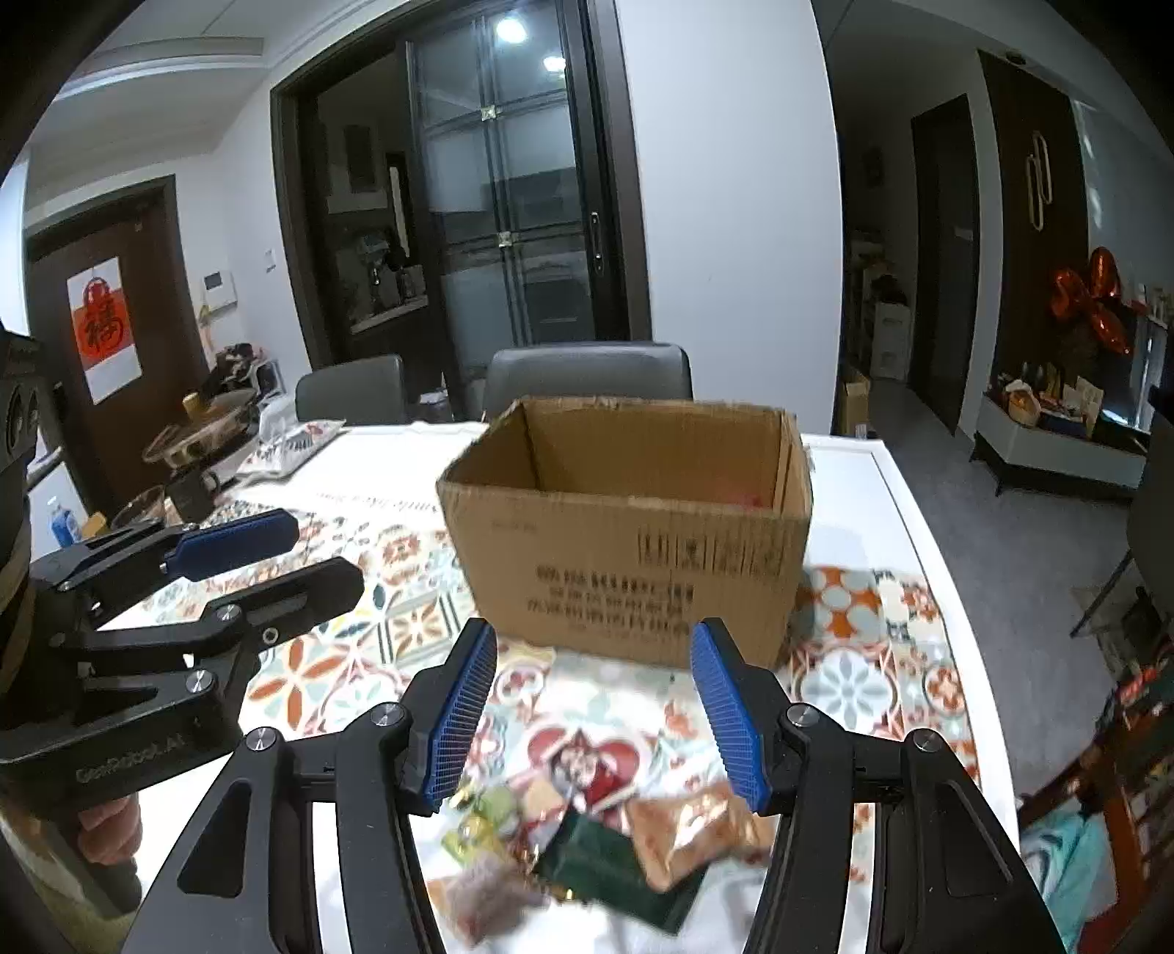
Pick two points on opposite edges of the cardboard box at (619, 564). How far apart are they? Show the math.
Real size: about 20.5 cm
Edges: (613, 656), (631, 401)
Size in the image = sqrt((631 - 613)^2 + (656 - 401)^2) = 256 px
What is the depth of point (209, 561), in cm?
12.3
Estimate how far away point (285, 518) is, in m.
0.15
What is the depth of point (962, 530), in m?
1.43
